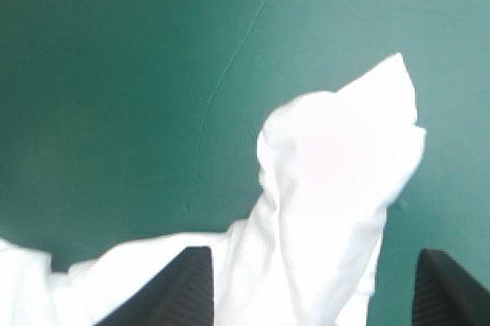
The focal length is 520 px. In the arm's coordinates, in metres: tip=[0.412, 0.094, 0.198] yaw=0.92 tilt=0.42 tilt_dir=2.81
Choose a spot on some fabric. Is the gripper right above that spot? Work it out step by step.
Fabric: pixel (295, 265)
Where the gripper would land: (339, 239)
Error right in the picture ≈ -0.017 m
Error up in the picture ≈ -0.011 m
Picture right, in the arm's axes = (cos(yaw), sin(yaw)) = (cos(0.92), sin(0.92)) = (0.606, 0.796)
Picture up, in the arm's axes = (-sin(yaw), cos(yaw)) = (-0.796, 0.606)
Move = error right × picture right + error up × picture up = -0.017 × (0.606, 0.796) + (-0.011) × (-0.796, 0.606) = (-0.002, -0.020) m
New position = tip + move = (0.412, 0.094) + (-0.002, -0.020) = (0.410, 0.074) m
Distance to move = √((-0.002)² + (-0.020)²) = 0.02010 m
Lined up (within 0.02 m)? 0.02010 ≥ 0.02, so no
